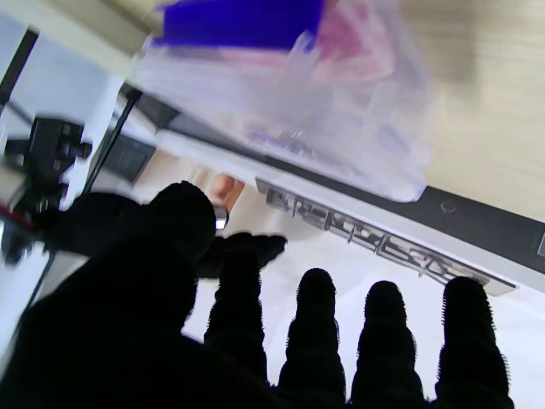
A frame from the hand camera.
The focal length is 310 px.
- the surface at (311, 317) or the surface at (514, 116) farther away: The surface at (514, 116)
- distance between the surface at (544, 209) and the surface at (529, 48): 22 cm
- the surface at (514, 116) → the surface at (82, 230) length: 30 cm
- the surface at (544, 209) depth beyond the surface at (529, 48): 15 cm
- range the surface at (311, 317) to the surface at (473, 67): 14 cm
- depth to the surface at (82, 230): 24 cm
